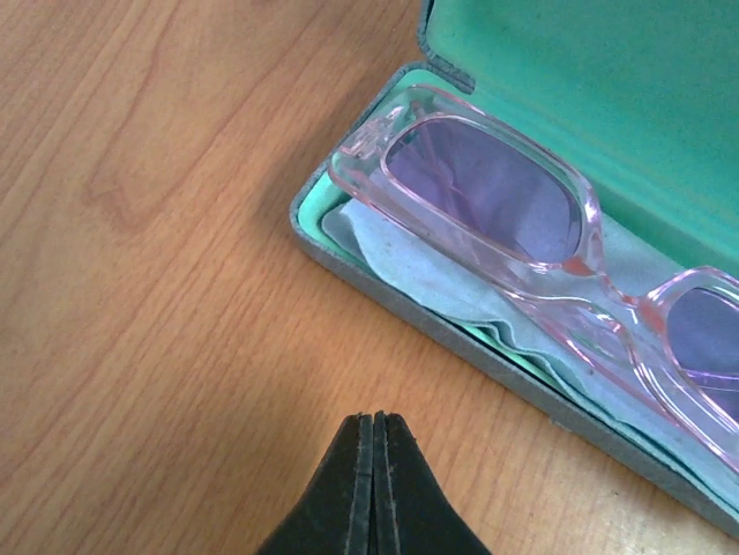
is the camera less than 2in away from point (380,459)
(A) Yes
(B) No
(B)

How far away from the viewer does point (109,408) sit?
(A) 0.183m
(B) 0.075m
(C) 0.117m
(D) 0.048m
(C)

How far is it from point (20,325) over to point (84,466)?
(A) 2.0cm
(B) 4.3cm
(B)

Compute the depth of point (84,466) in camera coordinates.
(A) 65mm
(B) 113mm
(B)

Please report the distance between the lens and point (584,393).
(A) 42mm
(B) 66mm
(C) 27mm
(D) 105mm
(D)

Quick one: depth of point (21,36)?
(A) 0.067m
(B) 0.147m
(B)

